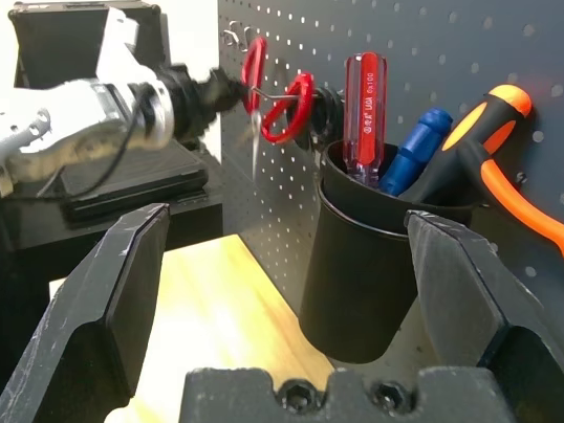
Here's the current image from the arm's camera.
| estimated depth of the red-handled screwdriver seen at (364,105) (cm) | 23.8 |
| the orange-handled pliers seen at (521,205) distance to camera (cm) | 20.4 |
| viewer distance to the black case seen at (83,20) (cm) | 132.3 |
